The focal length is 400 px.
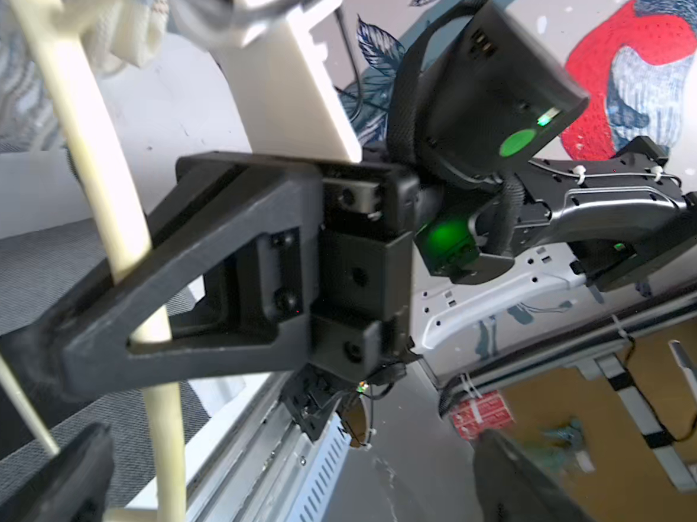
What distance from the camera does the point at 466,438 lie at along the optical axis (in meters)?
0.871

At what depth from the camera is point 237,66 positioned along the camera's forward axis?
13.7 centimetres

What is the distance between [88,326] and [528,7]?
30.37 inches

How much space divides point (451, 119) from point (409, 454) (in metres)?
0.612

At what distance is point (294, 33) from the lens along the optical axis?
117 mm

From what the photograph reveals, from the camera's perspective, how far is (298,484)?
46.2cm

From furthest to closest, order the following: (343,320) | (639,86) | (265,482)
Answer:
(639,86) → (265,482) → (343,320)

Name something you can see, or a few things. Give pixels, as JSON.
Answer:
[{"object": "hanger", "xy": [99, 130]}]

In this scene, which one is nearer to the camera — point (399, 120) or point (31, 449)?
point (399, 120)

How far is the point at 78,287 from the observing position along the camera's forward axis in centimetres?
9.9

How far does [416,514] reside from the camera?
2.032ft

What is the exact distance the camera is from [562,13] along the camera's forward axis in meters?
0.641

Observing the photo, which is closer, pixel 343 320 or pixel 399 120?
pixel 343 320

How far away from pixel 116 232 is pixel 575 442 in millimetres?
930

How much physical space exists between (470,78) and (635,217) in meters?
0.238

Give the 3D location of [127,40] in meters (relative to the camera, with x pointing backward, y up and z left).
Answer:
(-0.236, 0.138, 0.147)

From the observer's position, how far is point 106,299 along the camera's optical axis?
95mm

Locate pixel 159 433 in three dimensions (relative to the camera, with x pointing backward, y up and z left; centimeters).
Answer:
(-12.6, -5.1, 6.1)
